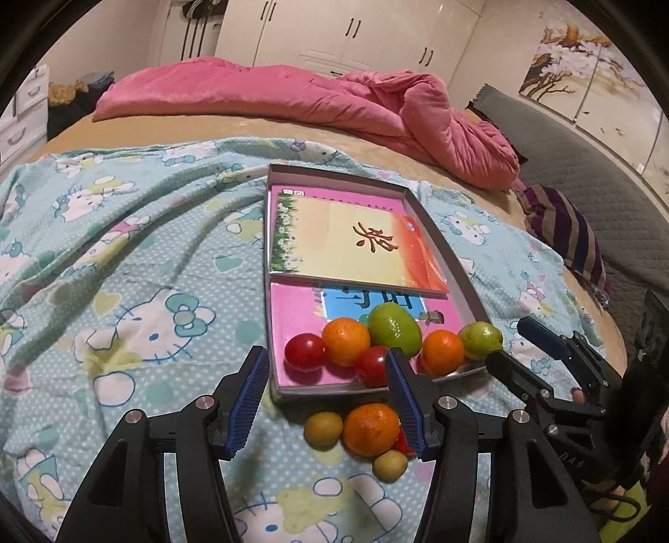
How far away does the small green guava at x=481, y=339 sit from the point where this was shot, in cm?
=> ~21 cm.
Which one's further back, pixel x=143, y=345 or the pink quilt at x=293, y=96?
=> The pink quilt at x=293, y=96.
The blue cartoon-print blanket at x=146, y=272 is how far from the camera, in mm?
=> ~191 mm.
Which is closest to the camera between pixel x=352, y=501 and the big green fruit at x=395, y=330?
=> Pixel x=352, y=501.
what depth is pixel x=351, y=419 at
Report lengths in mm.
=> ~157 mm.
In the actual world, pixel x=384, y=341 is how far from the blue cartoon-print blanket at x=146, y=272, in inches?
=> ~8 in.
